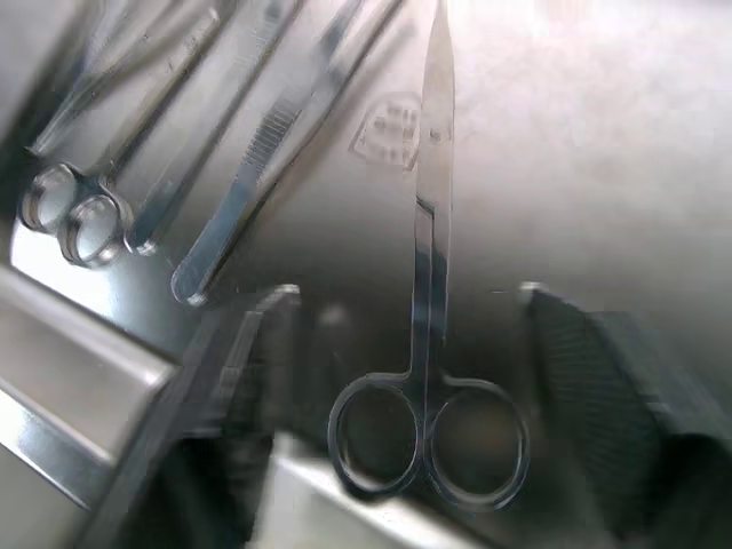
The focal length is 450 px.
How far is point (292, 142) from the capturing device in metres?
0.139

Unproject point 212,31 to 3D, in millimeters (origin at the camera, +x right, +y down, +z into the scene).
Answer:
(-56, -87, 162)

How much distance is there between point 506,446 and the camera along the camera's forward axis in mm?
98

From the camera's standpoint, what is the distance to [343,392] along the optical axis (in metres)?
0.111

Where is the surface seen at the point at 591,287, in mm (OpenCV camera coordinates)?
(55, 4, 108)

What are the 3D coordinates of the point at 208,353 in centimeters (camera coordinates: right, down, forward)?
(-2.4, 1.3, 6.9)

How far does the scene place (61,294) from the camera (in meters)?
0.147

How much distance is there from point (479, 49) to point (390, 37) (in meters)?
0.028

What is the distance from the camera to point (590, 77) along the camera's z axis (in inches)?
4.77

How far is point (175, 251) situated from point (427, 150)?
0.082m

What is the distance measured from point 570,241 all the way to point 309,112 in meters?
0.086

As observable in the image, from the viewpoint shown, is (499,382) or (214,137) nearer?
(499,382)

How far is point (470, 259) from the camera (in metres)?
0.116

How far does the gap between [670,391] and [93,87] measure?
198mm

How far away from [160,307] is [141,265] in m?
0.016

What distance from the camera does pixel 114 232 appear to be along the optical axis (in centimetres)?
14.6

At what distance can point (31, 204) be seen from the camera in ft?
0.516

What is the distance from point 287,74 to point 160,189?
0.056 m

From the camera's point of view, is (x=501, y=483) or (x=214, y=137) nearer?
(x=501, y=483)

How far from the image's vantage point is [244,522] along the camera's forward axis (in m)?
0.068
